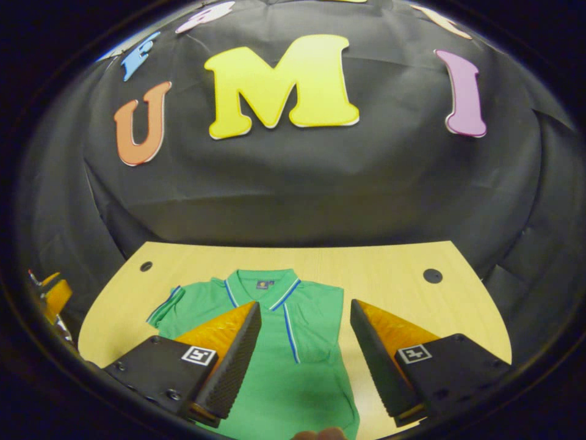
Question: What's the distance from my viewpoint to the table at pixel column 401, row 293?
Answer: 365 millimeters.

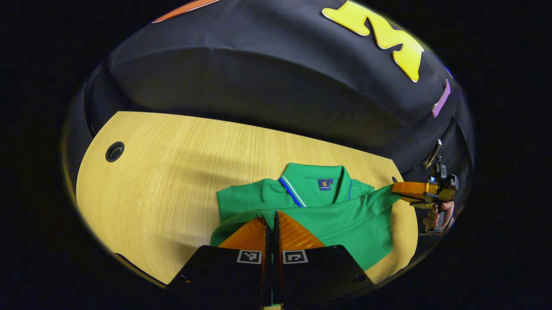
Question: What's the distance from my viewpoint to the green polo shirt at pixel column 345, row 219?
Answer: 193 millimeters.

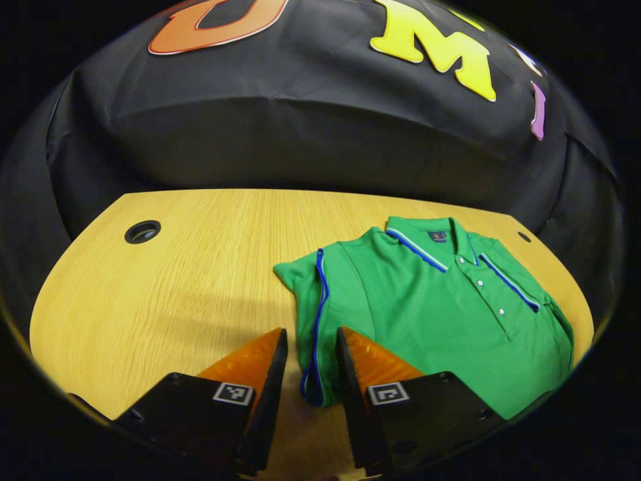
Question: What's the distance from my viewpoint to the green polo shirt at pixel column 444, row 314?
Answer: 161 millimeters.

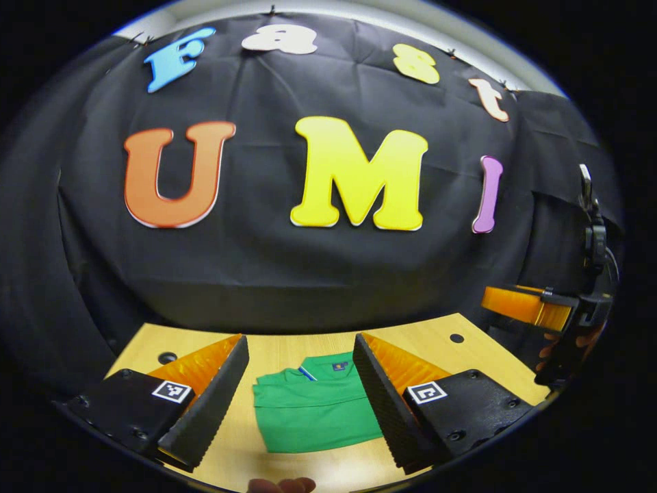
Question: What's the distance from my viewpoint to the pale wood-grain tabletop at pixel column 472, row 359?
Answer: 414 millimeters.

